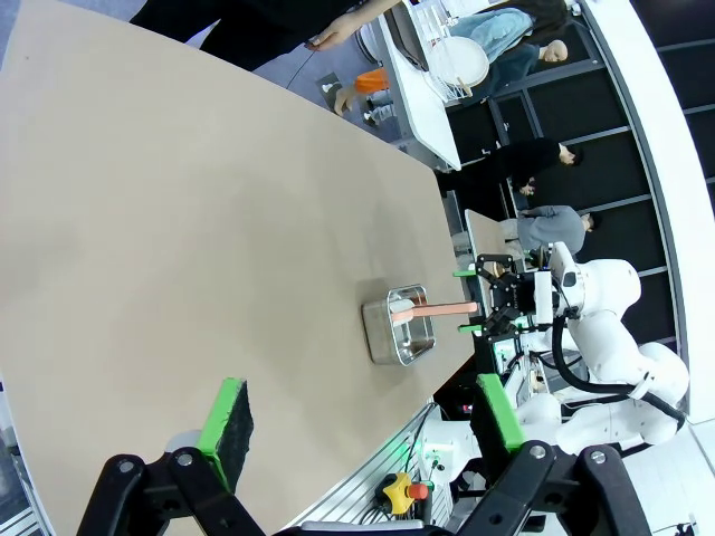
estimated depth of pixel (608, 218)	369.6 cm
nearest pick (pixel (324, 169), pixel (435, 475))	Pixel (324, 169)
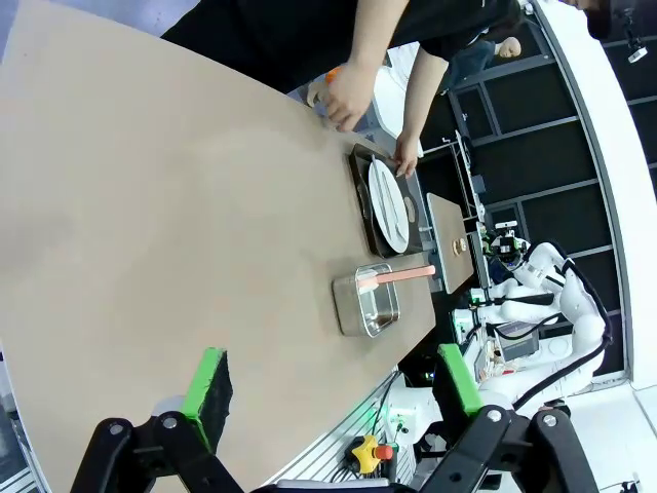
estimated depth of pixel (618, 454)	234.3 cm
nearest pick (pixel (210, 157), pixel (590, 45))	Pixel (210, 157)
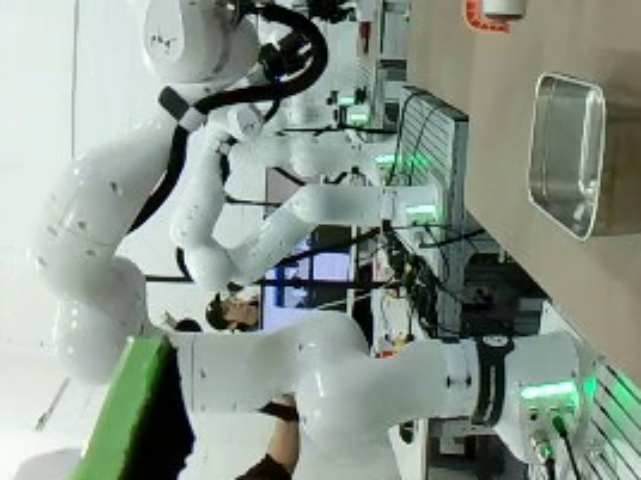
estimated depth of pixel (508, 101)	109.5 cm
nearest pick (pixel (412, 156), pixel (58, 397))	Pixel (412, 156)
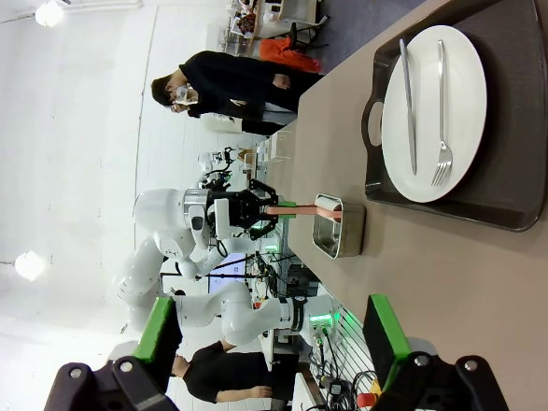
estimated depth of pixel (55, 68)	373.1 cm
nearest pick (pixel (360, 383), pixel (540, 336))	Pixel (540, 336)
